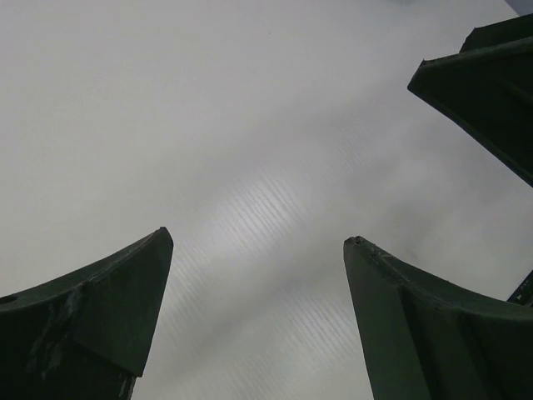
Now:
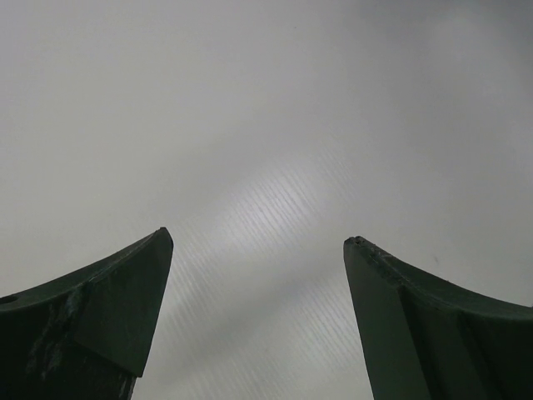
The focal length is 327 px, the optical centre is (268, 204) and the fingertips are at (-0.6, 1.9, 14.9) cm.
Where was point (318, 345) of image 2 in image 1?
[302, 348]
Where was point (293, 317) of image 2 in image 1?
[277, 322]
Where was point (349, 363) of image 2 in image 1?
[334, 365]
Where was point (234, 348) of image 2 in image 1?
[230, 350]
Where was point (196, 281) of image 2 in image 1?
[192, 283]
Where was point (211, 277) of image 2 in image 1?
[205, 279]
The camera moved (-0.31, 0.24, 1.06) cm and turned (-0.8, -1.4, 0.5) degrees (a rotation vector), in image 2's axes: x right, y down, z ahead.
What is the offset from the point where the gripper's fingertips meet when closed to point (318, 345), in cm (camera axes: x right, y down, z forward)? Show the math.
Match in image 1: (302, 348)
Lens distortion: small
Without the rotation = (302, 348) rotated by (0.8, 1.4, -0.5) degrees = (311, 343)
Disparity in x = 311 - 318 = -7 px, too small to triangulate
Depth ≈ 24.9 cm
Right of the camera = (x - centre x) × depth / focal length = (318 - 268) × 24.9 / 327 = 3.8 cm
Down from the camera = (y - centre y) × depth / focal length = (345 - 204) × 24.9 / 327 = 10.7 cm
Offset = (right, down, depth) - fingertips = (3.8, 10.7, 24.9) - (-0.6, 1.9, 14.9) = (4.4, 8.8, 10.0) cm
Would the fingertips close on that exact spot? no
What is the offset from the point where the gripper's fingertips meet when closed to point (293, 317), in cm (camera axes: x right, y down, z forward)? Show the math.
Match in image 1: (277, 322)
Lens distortion: small
Without the rotation = (277, 322) rotated by (0.8, 1.4, -0.5) degrees = (286, 317)
Disparity in x = 286 - 293 = -7 px, too small to triangulate
Depth ≈ 25.2 cm
Right of the camera = (x - centre x) × depth / focal length = (293 - 268) × 25.2 / 327 = 1.9 cm
Down from the camera = (y - centre y) × depth / focal length = (317 - 204) × 25.2 / 327 = 8.7 cm
Offset = (right, down, depth) - fingertips = (1.9, 8.7, 25.2) - (-0.6, 1.9, 14.9) = (2.5, 6.8, 10.3) cm
Would the fingertips close on that exact spot? no
